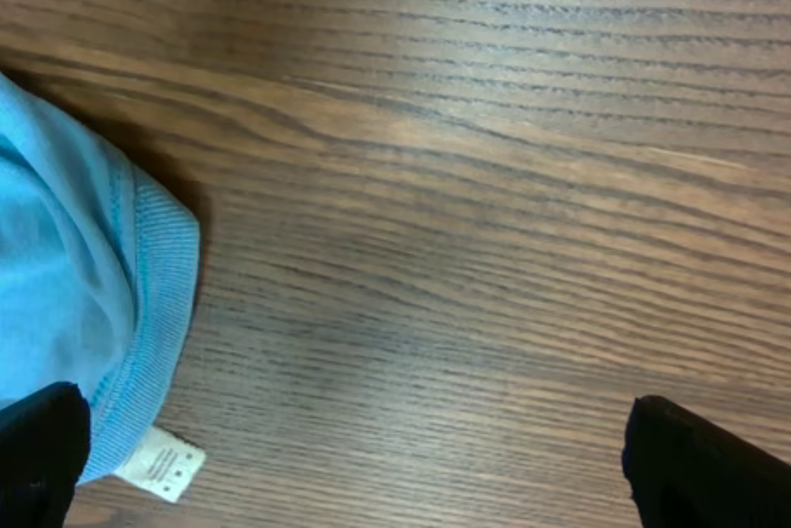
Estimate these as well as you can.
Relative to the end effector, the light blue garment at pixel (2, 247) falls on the left.
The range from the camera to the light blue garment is 0.165m.
